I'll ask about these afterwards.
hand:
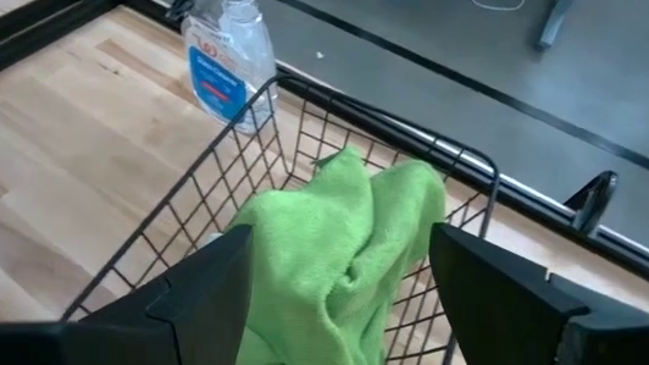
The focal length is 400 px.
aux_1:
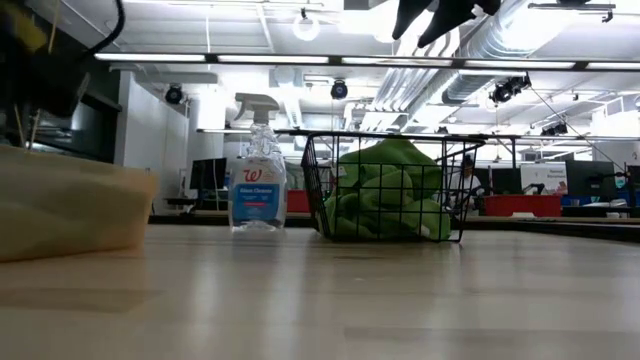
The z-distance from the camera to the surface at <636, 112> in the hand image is 6.5 feet.
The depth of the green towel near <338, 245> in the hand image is 0.9 feet.
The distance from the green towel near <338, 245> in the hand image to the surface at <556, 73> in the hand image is 7.3 feet.
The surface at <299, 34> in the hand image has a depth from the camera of 6.6 feet.
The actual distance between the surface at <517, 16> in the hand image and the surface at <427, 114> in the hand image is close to 3.6 feet.
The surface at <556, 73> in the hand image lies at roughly 6.8 feet from the camera.
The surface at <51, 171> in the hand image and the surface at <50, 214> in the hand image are 0.2 feet apart.
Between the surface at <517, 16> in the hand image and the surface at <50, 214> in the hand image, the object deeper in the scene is the surface at <517, 16> in the hand image.
